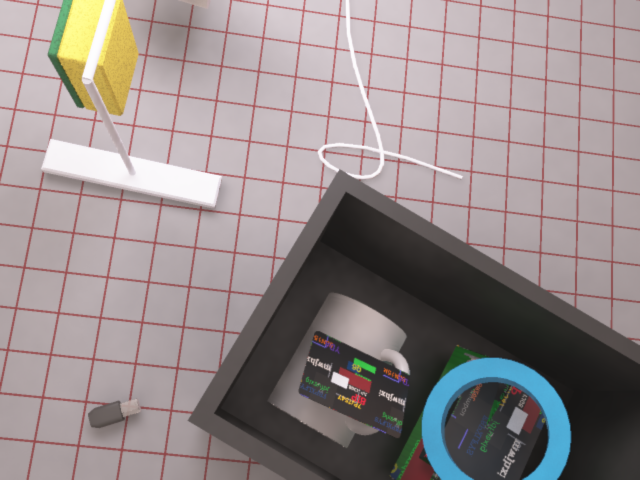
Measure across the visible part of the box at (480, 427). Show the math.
Real size ~ 7.2 cm
Endpoints: (448, 413), (532, 449)
Apparent size = sqrt((532 - 448)**2 + (449 - 413)**2) = 91 px
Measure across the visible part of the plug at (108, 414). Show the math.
Real size ~ 4.3 cm
Endpoints: (89, 420), (139, 405)
Apparent size = sqrt((139 - 89)**2 + (420 - 405)**2) = 52 px
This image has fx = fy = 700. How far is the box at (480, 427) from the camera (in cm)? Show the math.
Distance = focal length * real size / apparent size = 700 * 7.2 / 91 = 55.4 cm
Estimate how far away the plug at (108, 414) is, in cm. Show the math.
Distance = focal length * real size / apparent size = 700 * 4.3 / 52 = 57.9 cm
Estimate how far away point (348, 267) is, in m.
0.655
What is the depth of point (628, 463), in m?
0.506
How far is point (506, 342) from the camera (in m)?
0.627
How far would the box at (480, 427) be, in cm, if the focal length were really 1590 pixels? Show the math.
Distance = focal length * real size / apparent size = 1590 * 7.2 / 91 = 125.8 cm
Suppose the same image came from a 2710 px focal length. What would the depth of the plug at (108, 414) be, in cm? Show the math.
Distance = focal length * real size / apparent size = 2710 * 4.3 / 52 = 224.1 cm
